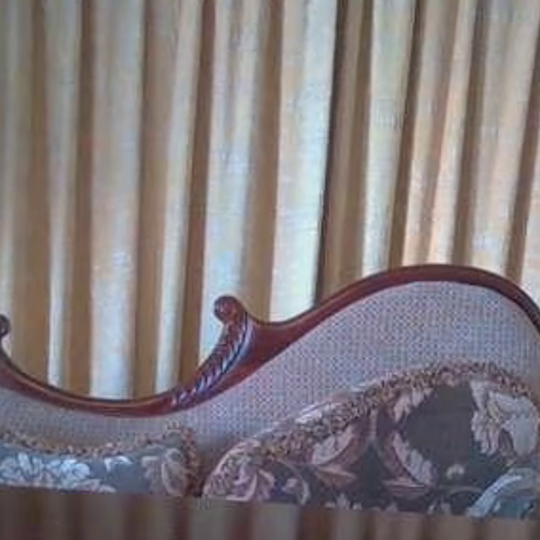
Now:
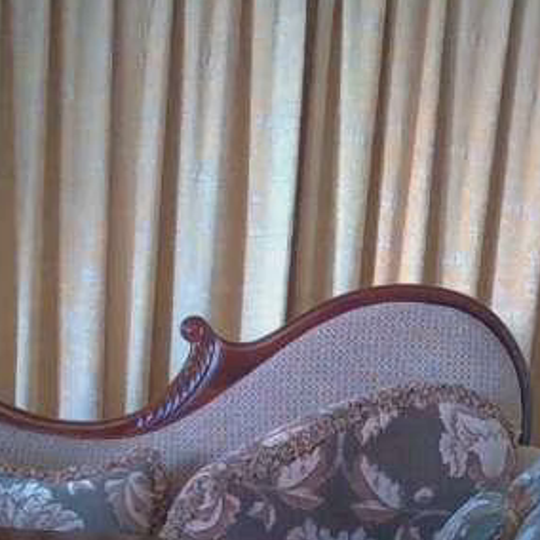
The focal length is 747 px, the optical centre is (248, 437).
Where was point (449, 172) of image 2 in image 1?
[480, 151]
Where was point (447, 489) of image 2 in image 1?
[479, 466]
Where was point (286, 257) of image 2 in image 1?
[316, 238]
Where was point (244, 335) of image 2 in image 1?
[275, 315]
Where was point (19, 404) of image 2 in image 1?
[53, 382]
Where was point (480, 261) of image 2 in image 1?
[509, 241]
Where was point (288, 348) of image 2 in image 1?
[319, 327]
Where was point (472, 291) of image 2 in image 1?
[502, 271]
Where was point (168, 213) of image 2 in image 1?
[199, 194]
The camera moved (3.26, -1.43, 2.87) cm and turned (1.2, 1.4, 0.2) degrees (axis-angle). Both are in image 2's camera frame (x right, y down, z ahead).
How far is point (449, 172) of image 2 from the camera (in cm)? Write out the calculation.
In image 1: (480, 151)
Lens distortion: small
Corrected for the turn = (480, 151) rotated by (-1.2, -1.4, -0.2) degrees = (457, 170)
Disparity in x = 457 - 449 = 8 px, too small to triangulate
Depth ≈ 225.6 cm
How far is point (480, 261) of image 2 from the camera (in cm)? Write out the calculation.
In image 1: (509, 241)
Lens distortion: small
Corrected for the turn = (509, 241) rotated by (-1.2, -1.4, -0.2) degrees = (487, 258)
Disparity in x = 487 - 480 = 7 px, too small to triangulate
Depth ≈ 229.4 cm
